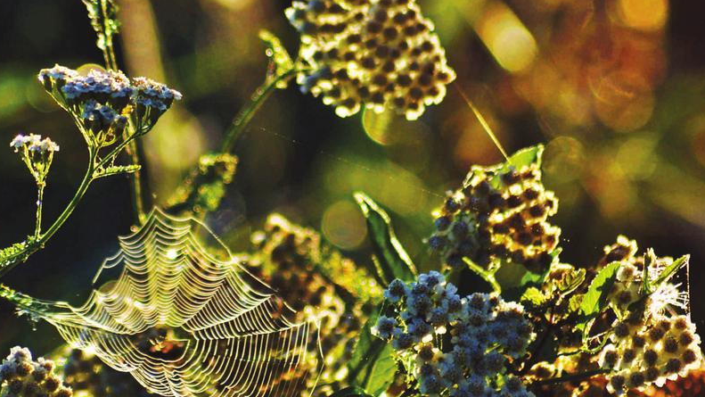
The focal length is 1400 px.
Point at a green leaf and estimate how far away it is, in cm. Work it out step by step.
Location: (385, 243)
Edge pixels: (361, 192), (405, 280)
Span in pixels = √((405 − 361)² + (280 − 192)²) = 98 px
True span ≈ 3.7 cm
Distance = focal length × true span / span in pixels = 1400 × 3.7 / 98 = 52.9 cm
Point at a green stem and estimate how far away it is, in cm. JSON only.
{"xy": [45, 235], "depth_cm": 49.2}
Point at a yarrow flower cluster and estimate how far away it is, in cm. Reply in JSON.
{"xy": [463, 350], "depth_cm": 45.2}
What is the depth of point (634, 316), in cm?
45.6
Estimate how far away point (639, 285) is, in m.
0.459
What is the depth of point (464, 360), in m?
0.452
